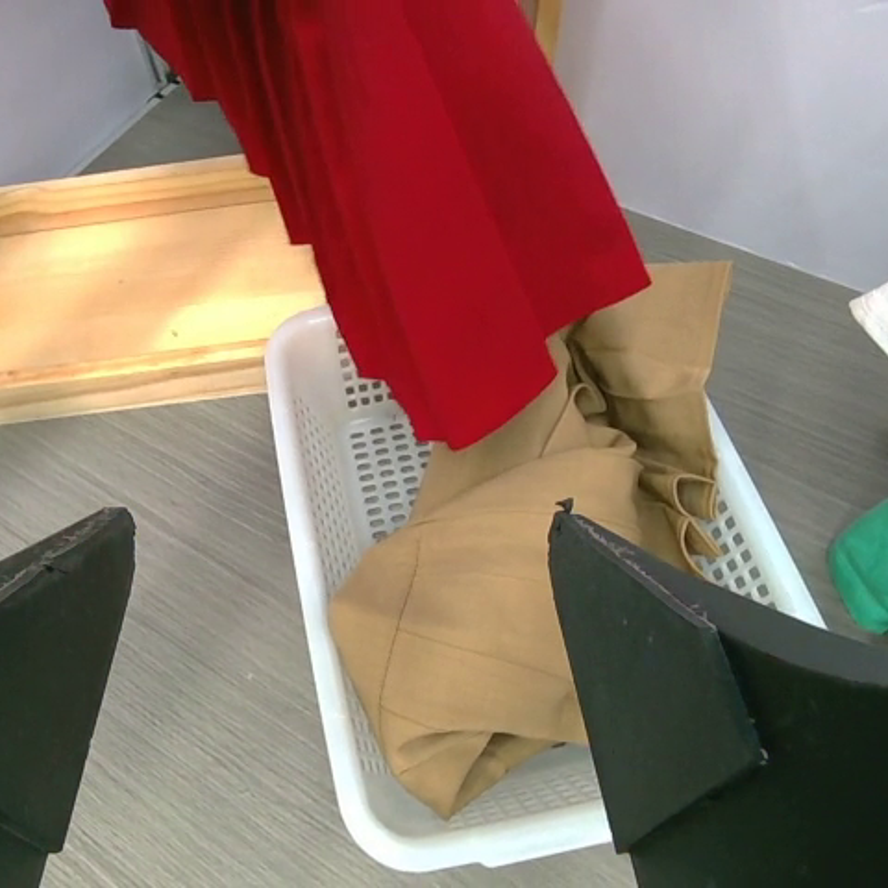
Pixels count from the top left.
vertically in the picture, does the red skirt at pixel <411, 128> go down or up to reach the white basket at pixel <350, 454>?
down
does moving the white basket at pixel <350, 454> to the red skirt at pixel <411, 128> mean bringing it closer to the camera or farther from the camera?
closer
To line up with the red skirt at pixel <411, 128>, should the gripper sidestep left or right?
right
